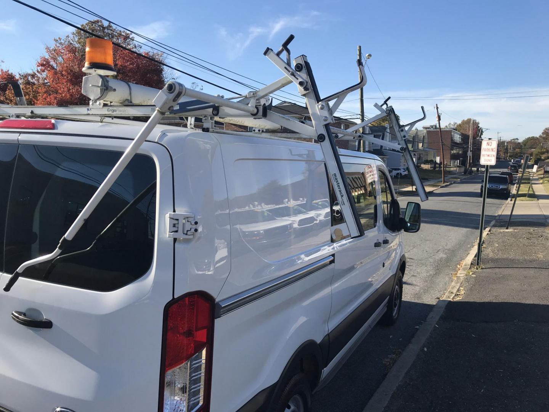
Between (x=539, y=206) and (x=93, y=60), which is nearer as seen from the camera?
(x=93, y=60)

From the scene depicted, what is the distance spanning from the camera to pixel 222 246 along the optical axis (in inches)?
75.8

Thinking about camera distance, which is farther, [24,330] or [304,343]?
[304,343]

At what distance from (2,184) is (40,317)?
0.73m

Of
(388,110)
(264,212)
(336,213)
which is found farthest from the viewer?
(388,110)

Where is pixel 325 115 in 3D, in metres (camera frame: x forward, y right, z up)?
(2.75, 0.34, 0.60)

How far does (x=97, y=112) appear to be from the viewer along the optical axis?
254 cm

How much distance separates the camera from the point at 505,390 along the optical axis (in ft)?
12.9

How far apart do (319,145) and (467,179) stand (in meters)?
53.8

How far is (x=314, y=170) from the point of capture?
2.98 metres

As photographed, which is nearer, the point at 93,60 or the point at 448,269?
the point at 93,60

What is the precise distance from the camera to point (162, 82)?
16.6m

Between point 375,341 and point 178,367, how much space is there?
3832 millimetres

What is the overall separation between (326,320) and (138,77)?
1462cm

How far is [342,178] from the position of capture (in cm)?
282

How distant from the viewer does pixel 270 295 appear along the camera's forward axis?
7.45ft

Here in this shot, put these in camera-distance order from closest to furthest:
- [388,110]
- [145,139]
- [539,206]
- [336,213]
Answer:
[145,139] → [336,213] → [388,110] → [539,206]

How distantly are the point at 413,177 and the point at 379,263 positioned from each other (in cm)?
97

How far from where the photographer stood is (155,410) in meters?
1.66

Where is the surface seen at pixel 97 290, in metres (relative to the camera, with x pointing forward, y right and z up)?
(1.72, -0.73, -0.35)

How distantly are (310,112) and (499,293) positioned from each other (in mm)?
5655

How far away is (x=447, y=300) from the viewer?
6508 mm

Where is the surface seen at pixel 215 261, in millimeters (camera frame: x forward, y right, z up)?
(1872, -268, -249)
